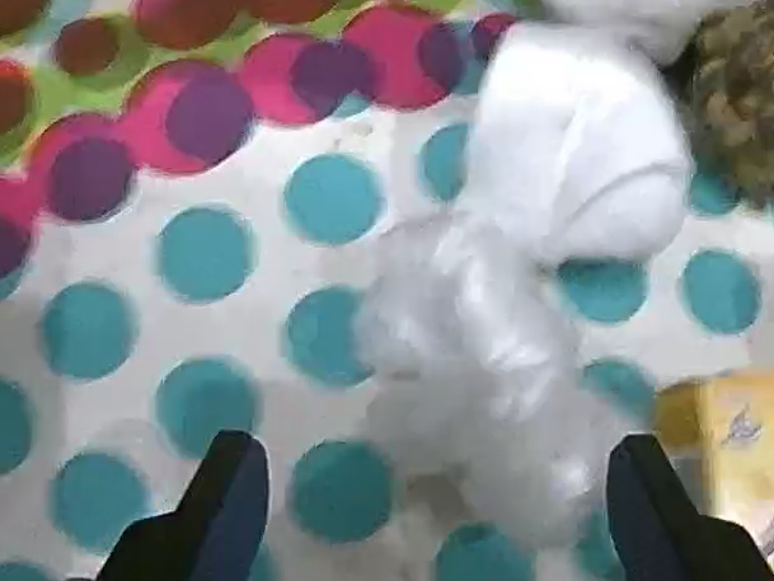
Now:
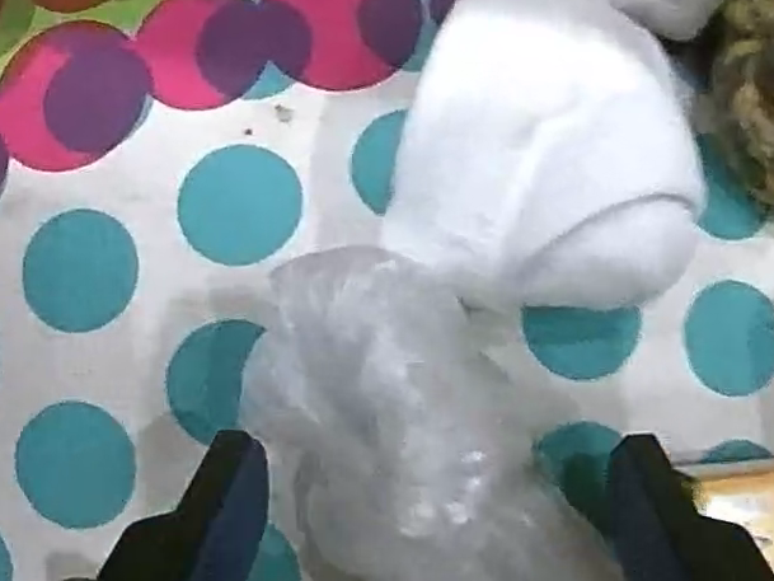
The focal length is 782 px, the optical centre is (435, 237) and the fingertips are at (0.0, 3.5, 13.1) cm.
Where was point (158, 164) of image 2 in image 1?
[266, 169]
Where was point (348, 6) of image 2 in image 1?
[409, 45]
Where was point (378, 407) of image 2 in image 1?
[471, 332]
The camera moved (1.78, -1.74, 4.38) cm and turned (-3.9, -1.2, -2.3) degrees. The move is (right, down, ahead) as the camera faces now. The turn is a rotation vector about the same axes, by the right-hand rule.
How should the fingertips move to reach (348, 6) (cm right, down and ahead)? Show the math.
Same point in image 1: (409, 45)
Lens distortion: small
Without the rotation = (409, 45) rotated by (3.9, 1.2, 2.3) degrees = (434, -13)
Disparity in x = 434 - 348 = 86 px
Pixels from centre = 434 - 435 = -1 px
Depth = (focal length * move right - pixels from centre * move ahead) / disparity = (782 * 1.78 - (-1) * 4.38) / 86 = (1391.96 - (-4.38)) / 86 = 1396.34 / 86 = 16.2 cm
Right of the camera: about -1.9 cm
Down from the camera: about -4.9 cm
From the fingertips = (right, down, depth) - fingertips = (-1.9, -4.9, 16.2) - (0.0, 3.5, 13.1) = (-1.9, -8.4, 3.1) cm
Would the fingertips close on that exact spot? no
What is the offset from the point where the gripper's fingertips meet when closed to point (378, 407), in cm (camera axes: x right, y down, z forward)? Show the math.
Same point in image 1: (471, 332)
Lens distortion: small
Without the rotation = (471, 332) rotated by (3.9, 1.2, 2.3) degrees = (484, 280)
Disparity in y = 280 - 407 = -127 px
Pixels from centre = 280 - 237 = 43 px
Depth = (focal length * move down - pixels from centre * move ahead) / disparity = (782 * (-1.74) - 43 * 4.38) / (-127) = (-1360.68 - 188.34) / (-127) = -1549.02 / (-127) = 12.2 cm
Right of the camera = (x - centre x) * depth / focal length = (378 - 435) * 12.2 / 782 = -0.9 cm
Down from the camera = (y - centre y) * depth / focal length = (407 - 237) * 12.2 / 782 = 2.7 cm
From the fingertips = (right, down, depth) - fingertips = (-0.9, 2.7, 12.2) - (0.0, 3.5, 13.1) = (-0.9, -0.8, -0.9) cm
Would the fingertips close on that exact spot? yes
